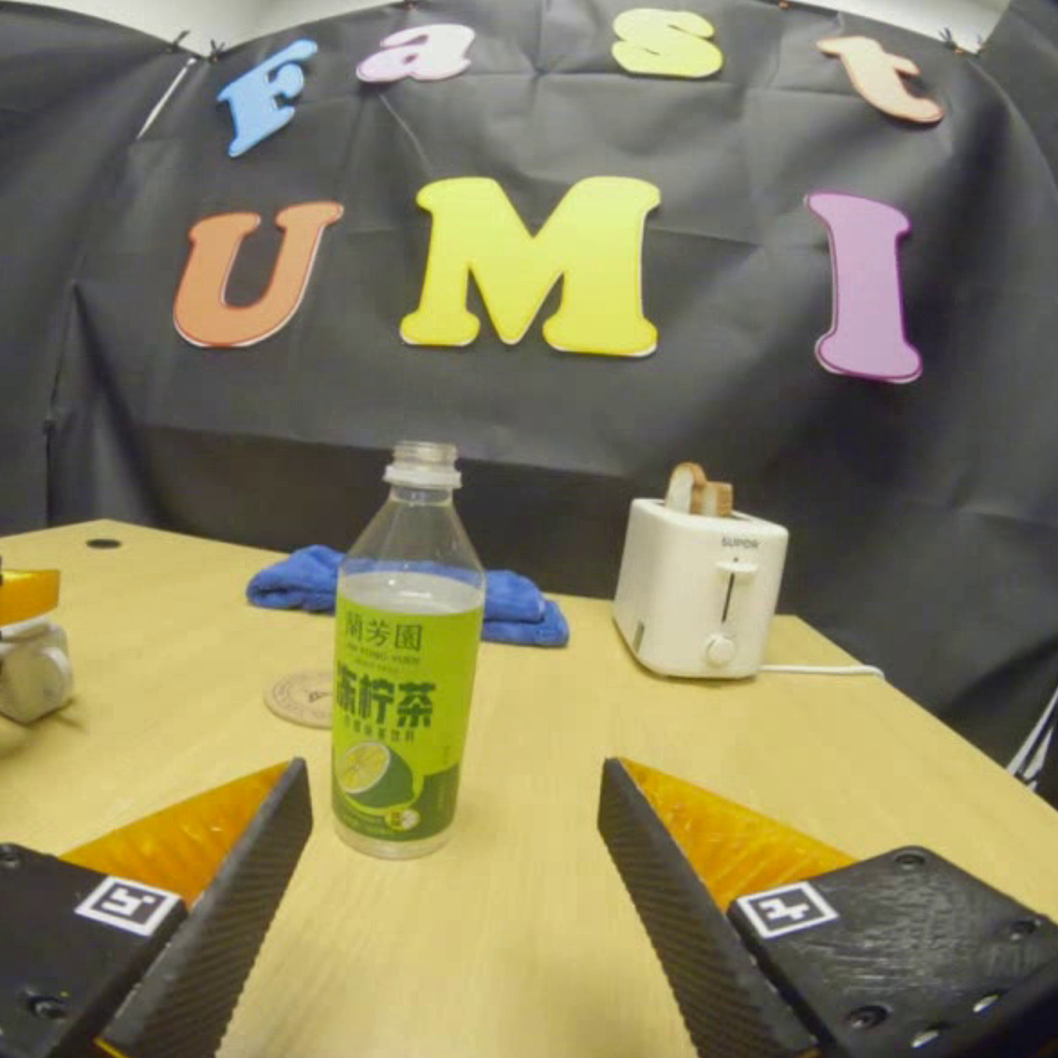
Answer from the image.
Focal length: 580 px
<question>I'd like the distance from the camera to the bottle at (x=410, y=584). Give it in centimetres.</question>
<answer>About 20.3 cm from the camera.</answer>
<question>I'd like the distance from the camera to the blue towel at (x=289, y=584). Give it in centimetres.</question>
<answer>About 59.2 cm from the camera.</answer>
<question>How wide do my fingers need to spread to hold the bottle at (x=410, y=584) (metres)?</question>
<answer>Close to 0.053 m.</answer>
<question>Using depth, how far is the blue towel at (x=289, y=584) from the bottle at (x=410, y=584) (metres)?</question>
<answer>Close to 0.429 m.</answer>
